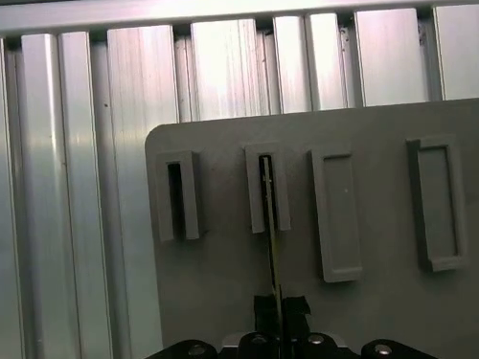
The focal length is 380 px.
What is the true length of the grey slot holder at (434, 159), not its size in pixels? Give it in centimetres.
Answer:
About 5.9 cm.
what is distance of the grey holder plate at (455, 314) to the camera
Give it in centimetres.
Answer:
17.3 cm, roughly.
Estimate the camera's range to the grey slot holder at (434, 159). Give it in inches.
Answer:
It's roughly 6.6 in from the lens.
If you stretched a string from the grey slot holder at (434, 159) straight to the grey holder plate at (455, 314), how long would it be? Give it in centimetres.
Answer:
It's about 7.3 cm.
